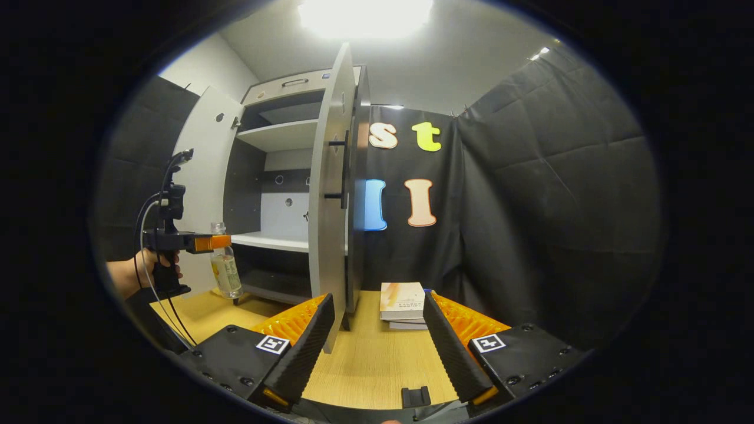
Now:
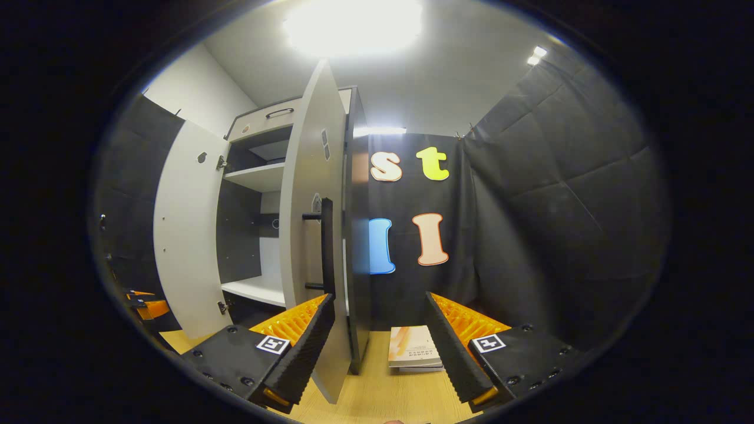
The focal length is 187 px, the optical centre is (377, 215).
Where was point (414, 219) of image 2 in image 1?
[406, 183]
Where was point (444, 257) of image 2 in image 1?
[432, 219]
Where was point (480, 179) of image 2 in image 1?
[469, 153]
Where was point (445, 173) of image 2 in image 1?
[438, 145]
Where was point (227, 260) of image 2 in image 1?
[230, 213]
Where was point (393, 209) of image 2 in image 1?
[388, 173]
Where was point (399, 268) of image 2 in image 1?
[391, 226]
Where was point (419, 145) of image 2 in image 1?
[415, 119]
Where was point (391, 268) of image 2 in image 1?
[383, 226]
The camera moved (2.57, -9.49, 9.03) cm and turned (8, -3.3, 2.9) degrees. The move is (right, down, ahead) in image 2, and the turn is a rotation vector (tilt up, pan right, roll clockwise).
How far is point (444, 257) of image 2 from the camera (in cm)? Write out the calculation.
Same point in image 1: (432, 219)
Lens distortion: too large to triangulate
Depth by eye ≈ 94.6 cm
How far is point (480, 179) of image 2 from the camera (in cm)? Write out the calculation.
Same point in image 1: (469, 153)
Lens distortion: too large to triangulate
Depth by eye ≈ 98.1 cm
